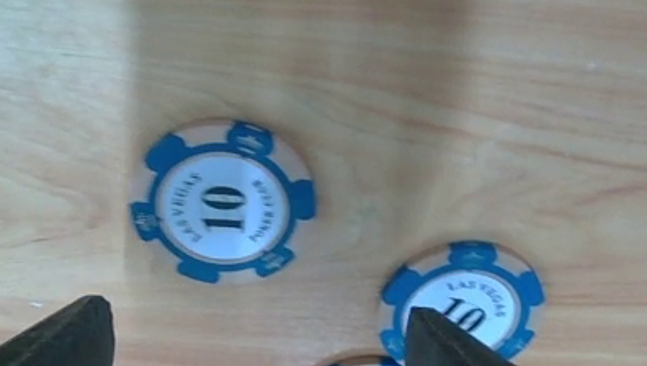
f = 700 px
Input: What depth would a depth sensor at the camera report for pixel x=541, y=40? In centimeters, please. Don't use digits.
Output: fourteen centimetres
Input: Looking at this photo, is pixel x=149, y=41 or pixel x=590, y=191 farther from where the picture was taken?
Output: pixel x=590, y=191
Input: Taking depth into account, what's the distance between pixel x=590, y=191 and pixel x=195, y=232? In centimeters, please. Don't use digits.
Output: nine centimetres
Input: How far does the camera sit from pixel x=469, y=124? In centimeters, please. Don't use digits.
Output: fifteen centimetres
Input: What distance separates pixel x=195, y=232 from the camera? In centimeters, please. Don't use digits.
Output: fifteen centimetres
